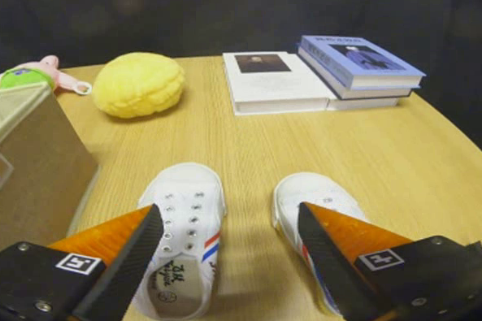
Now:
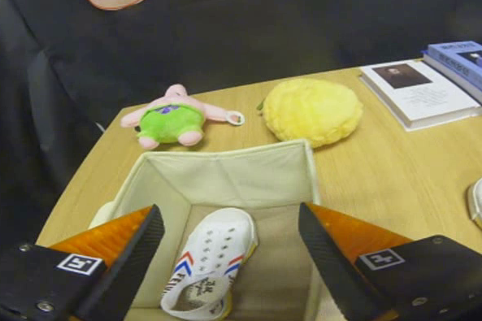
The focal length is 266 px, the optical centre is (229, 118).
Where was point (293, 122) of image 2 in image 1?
[102, 87]
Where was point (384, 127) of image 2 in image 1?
[212, 109]
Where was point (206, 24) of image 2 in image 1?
[99, 5]
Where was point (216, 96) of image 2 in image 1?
[86, 70]
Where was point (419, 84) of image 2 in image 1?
[274, 71]
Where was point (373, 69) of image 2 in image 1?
[236, 55]
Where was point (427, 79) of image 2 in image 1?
[286, 68]
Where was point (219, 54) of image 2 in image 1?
[105, 35]
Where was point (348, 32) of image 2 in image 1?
[234, 25]
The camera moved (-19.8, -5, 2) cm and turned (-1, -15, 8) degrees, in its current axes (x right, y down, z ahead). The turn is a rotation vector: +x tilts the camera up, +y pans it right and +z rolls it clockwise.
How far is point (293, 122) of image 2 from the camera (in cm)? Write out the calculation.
Same point in image 1: (102, 87)
Lens distortion: too large to triangulate
Depth by eye ≈ 40.1 cm
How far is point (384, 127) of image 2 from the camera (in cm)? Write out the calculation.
Same point in image 1: (212, 109)
Lens distortion: too large to triangulate
Depth by eye ≈ 43.6 cm
